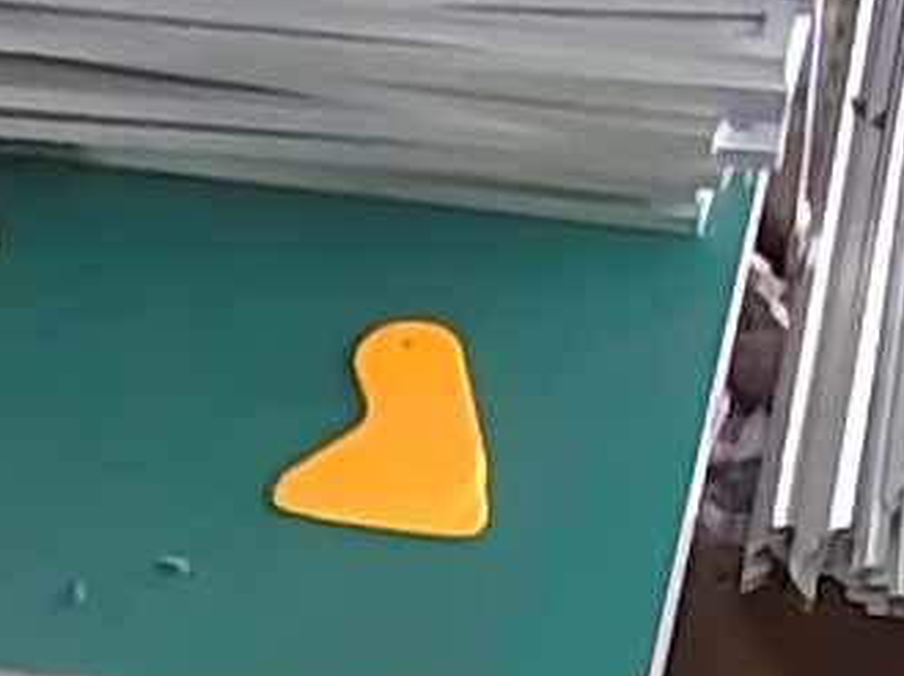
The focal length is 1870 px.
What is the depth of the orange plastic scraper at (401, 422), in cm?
65.8
